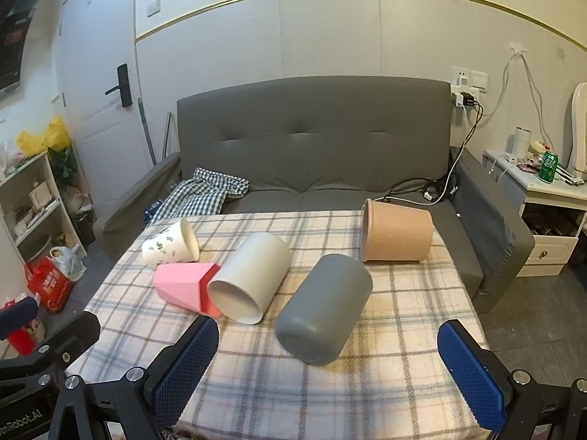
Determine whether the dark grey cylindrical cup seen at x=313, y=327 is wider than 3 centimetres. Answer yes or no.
yes
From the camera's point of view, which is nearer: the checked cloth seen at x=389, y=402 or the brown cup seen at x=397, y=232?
the checked cloth
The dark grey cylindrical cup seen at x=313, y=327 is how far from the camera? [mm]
around 218 millimetres
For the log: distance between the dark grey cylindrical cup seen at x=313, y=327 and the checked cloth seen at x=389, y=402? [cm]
around 10.5 centimetres
